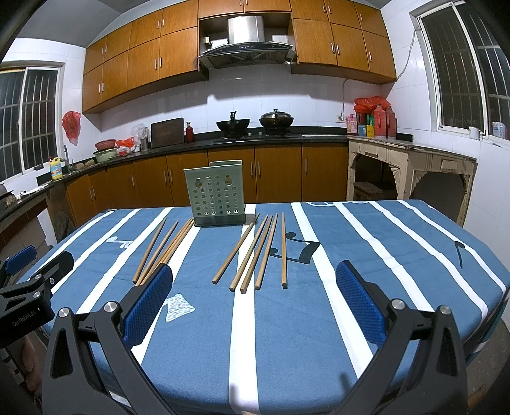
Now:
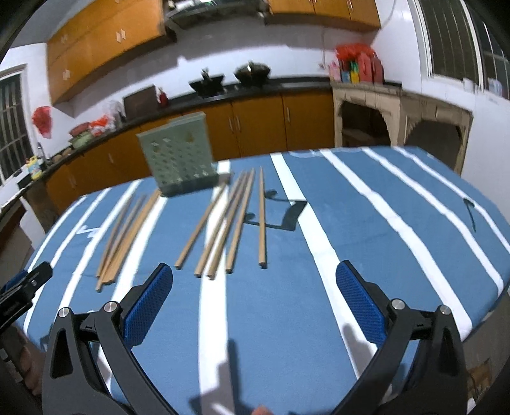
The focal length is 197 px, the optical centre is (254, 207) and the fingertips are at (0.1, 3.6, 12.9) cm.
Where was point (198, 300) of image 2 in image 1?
[232, 309]
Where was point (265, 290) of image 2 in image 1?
[284, 304]
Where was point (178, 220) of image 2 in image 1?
[211, 246]
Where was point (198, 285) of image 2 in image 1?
[232, 297]
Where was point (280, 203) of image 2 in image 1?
[298, 243]
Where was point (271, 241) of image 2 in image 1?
[290, 270]
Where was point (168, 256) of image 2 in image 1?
[204, 273]
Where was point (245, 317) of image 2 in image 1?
[269, 322]
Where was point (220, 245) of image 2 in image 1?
[250, 269]
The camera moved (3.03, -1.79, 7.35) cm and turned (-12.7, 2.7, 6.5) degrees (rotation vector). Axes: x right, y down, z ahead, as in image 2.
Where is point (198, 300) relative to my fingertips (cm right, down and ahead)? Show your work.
Same point in image 1: (232, 309)
Lens distortion: large, but it has little effect on this depth
With the camera's turn undone = (232, 309) rotated by (12.7, -2.7, -6.5) degrees = (233, 261)
Disparity in y = 261 − 300 = -39 px
Pixels from centre = 261 − 207 = 54 px
Depth = (focal length × move down − pixels from centre × move ahead) / disparity = (197 × (-1.79) − 54 × 7.35) / (-39) = (-352.63 − 396.9) / (-39) = -749.53 / (-39) = 19.2 cm
Right of the camera ≈ -6.1 cm
Down from the camera ≈ 10.2 cm
From the fingertips = (right, down, depth) − fingertips = (-6.1, 10.2, 19.2) − (0.1, 3.6, 12.9) = (-6.2, 6.6, 6.3) cm
If I closed now, would that point be between the fingertips? no
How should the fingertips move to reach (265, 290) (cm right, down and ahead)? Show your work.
Same point in image 1: (284, 304)
Lens distortion: too large to triangulate
Depth ≈ 19.4 cm
Right of the camera ≈ 1.1 cm
Down from the camera ≈ 8.7 cm
From the fingertips = (right, down, depth) − fingertips = (1.1, 8.7, 19.4) − (0.1, 3.6, 12.9) = (1.0, 5.1, 6.5) cm
If I closed now, would that point be between the fingertips? no
